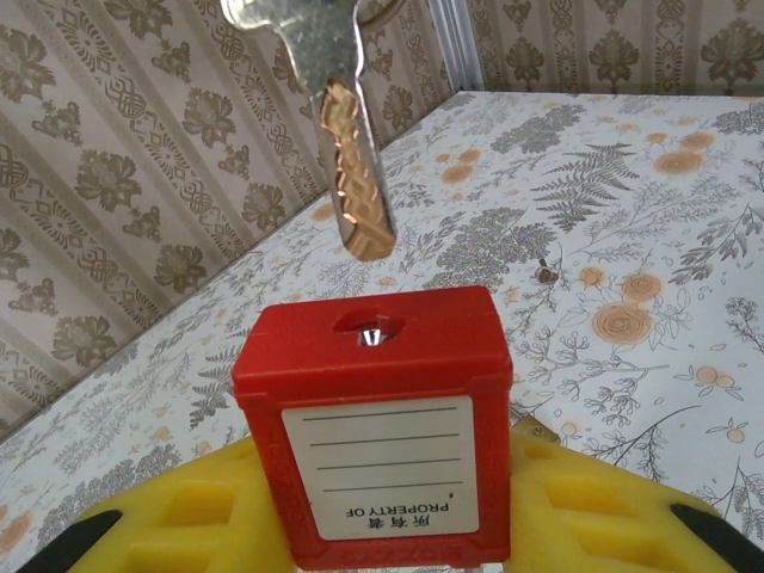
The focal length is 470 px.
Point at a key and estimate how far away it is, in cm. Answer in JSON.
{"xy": [319, 32], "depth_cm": 5.6}
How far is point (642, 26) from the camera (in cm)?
57.4
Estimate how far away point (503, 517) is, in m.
0.074
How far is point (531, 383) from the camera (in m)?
0.334
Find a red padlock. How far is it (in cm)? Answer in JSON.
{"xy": [373, 399], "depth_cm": 6.4}
